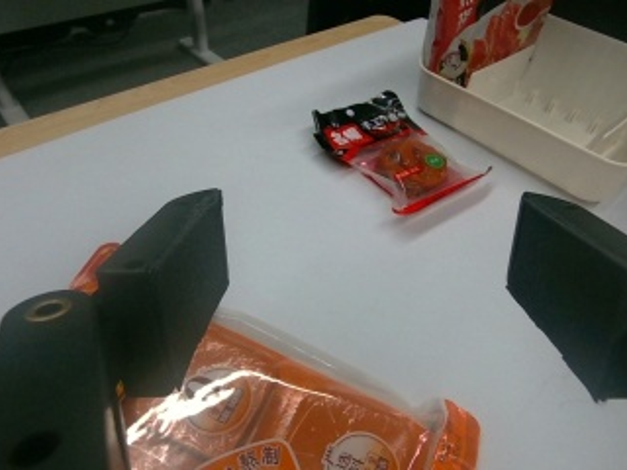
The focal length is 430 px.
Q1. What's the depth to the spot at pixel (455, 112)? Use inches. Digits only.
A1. 16.3

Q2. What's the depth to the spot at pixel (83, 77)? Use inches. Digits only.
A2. 67.9

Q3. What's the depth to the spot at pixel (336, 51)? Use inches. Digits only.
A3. 21.5

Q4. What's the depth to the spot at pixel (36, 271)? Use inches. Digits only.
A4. 11.5

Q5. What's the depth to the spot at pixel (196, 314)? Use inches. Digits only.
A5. 3.5

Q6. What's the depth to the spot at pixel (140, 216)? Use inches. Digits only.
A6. 13.0

